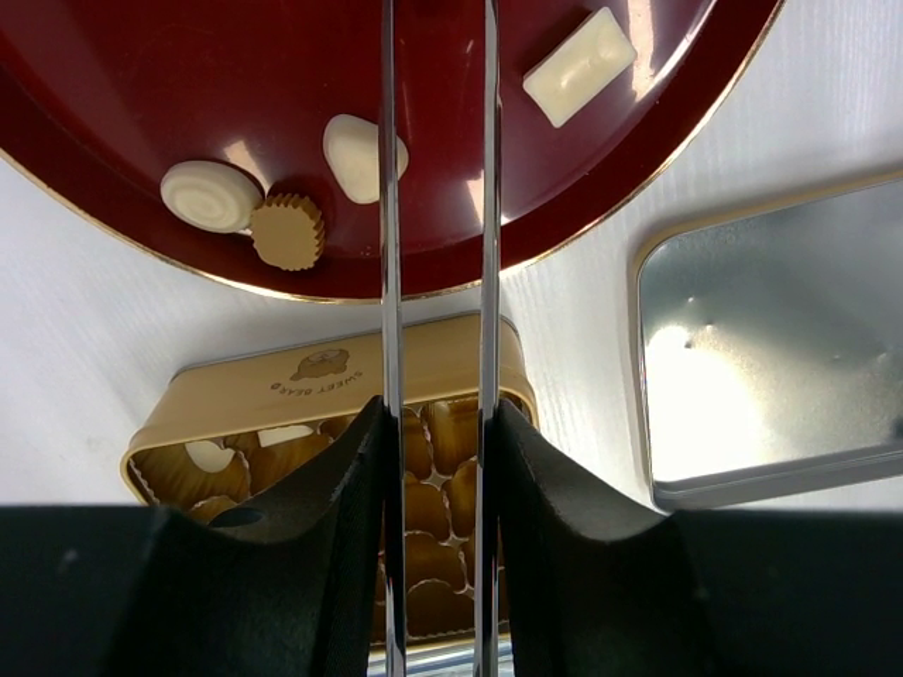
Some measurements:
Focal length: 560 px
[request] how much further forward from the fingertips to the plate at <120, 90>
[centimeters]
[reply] 12.3 centimeters
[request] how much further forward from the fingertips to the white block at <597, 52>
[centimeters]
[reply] 11.4 centimeters
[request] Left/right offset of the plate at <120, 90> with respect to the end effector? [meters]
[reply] 0.120 meters left
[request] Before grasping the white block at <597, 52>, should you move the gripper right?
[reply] yes
